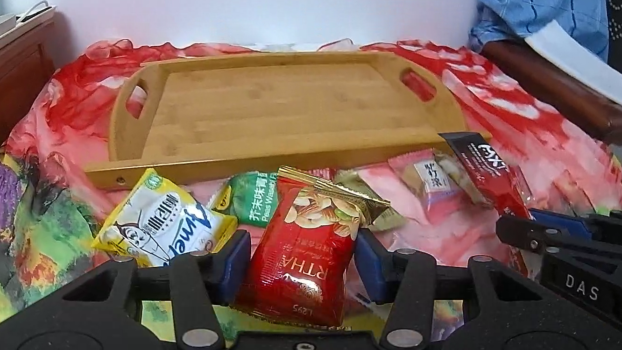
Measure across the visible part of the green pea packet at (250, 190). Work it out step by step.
Real size ≈ 3.9 cm
Endpoints: (236, 218), (260, 172)
Apparent size = √((260 - 236)² + (218 - 172)²) = 52 px
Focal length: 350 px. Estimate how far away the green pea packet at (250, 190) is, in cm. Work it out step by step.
Depth = focal length · real size / apparent size = 350 · 3.9 / 52 = 26.2 cm
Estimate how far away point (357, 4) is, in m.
0.71
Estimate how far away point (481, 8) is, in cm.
70.7
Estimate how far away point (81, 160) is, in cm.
29.7
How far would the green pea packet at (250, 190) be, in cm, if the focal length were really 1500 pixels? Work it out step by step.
Depth = focal length · real size / apparent size = 1500 · 3.9 / 52 = 112.5 cm
